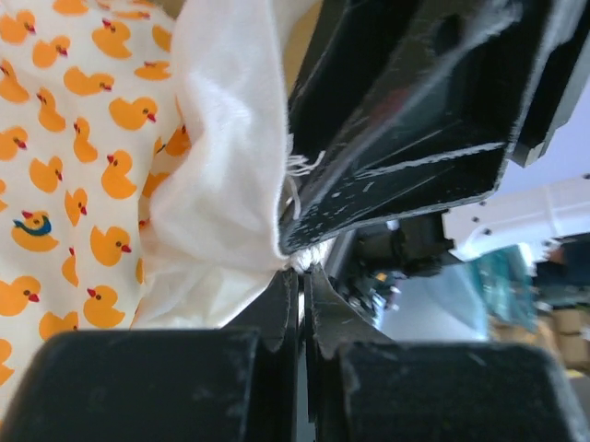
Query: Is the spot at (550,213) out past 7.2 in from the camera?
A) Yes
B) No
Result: A
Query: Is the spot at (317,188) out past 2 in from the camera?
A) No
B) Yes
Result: B
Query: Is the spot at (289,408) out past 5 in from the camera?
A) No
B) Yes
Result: A
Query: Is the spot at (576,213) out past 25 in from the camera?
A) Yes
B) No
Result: B
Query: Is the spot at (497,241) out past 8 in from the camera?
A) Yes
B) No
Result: A
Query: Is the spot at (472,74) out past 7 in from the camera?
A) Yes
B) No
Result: B
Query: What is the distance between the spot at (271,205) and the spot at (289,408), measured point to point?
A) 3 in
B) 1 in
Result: A
